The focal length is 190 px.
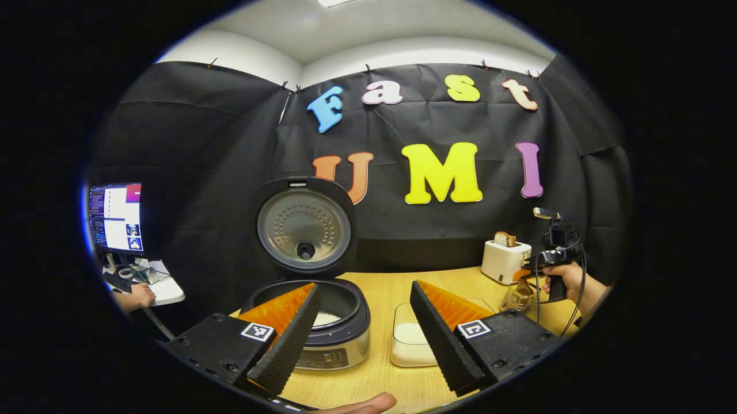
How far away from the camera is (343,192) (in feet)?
1.03

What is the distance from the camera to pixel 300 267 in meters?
0.36

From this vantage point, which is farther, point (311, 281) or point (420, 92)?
point (420, 92)

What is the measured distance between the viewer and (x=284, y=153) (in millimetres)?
906

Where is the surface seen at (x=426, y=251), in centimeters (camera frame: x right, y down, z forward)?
(25.0, 20.6, 71.4)

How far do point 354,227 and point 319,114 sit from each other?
882mm

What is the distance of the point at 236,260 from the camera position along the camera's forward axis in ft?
2.37

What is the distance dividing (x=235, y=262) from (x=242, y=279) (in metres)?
0.11

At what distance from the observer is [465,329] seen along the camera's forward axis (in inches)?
2.30

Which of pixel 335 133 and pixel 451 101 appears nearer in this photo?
pixel 451 101

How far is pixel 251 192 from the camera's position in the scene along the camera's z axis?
2.689 ft

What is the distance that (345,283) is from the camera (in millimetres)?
348

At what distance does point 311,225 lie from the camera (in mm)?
349

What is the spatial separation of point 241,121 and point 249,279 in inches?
38.50

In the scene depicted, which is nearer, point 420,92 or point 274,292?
point 274,292

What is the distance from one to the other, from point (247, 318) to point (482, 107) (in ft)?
3.29

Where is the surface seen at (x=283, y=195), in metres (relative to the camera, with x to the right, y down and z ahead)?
(-0.151, -0.027, 0.307)

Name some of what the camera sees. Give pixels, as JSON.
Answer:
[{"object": "chopstick holder", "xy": [518, 296]}, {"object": "rice container", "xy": [411, 345]}, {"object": "tabletop", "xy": [380, 374]}, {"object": "rice cooker", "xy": [322, 322]}]
